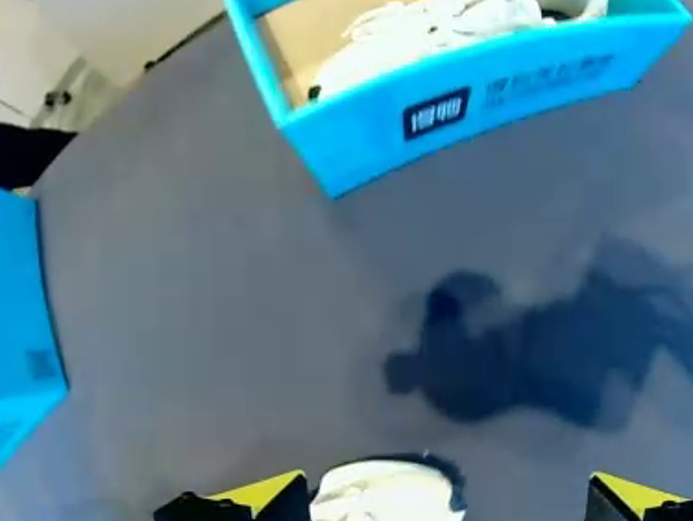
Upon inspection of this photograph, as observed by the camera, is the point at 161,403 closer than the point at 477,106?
No

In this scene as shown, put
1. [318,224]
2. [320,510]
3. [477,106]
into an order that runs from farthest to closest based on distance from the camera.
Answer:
[318,224] → [477,106] → [320,510]

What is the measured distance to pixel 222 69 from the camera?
425 mm

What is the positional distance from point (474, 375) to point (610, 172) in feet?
0.816

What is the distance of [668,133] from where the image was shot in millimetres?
317

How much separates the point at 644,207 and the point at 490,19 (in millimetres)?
239

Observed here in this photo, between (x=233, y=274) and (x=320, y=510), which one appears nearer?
(x=320, y=510)

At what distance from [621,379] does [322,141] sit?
330 mm

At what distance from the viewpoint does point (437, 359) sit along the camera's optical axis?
0.318 m

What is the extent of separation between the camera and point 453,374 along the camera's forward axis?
0.313m

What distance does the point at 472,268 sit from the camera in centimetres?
32.7

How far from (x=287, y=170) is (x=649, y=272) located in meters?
0.370

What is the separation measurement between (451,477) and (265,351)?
204 millimetres

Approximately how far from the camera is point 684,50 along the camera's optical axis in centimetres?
33.4

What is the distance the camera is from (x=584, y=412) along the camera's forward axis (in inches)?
11.14

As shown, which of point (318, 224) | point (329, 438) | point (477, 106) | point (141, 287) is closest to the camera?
point (477, 106)

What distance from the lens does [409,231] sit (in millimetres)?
343

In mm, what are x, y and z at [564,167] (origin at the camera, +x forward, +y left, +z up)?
(330, -203, 100)

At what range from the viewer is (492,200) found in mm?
335

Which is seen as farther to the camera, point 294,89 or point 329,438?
point 294,89

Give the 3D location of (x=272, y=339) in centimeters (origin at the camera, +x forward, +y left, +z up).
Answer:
(34.8, 6.9, -6.9)

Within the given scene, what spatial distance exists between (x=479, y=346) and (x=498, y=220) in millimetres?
115

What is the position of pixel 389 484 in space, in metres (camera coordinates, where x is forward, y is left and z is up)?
(0.257, -0.025, -0.168)
